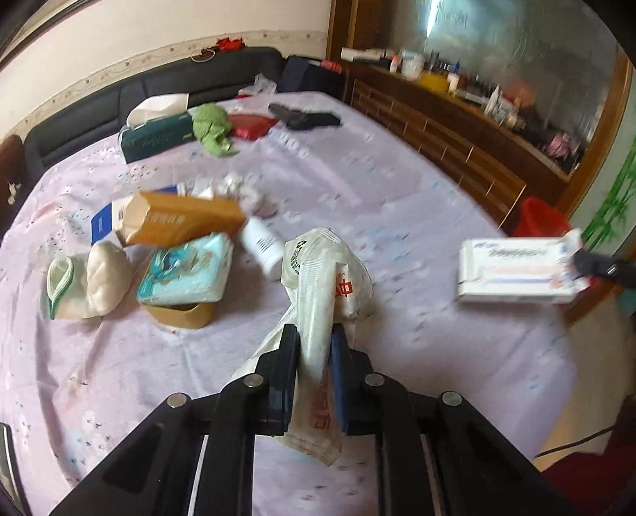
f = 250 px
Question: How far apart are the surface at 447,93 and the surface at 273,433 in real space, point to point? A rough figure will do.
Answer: 93 cm

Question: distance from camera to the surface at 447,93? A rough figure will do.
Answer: 62 cm

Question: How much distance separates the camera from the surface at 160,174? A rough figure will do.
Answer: 32 cm

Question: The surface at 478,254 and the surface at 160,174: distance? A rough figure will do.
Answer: 42 cm

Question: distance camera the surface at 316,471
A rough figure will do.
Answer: 12 cm

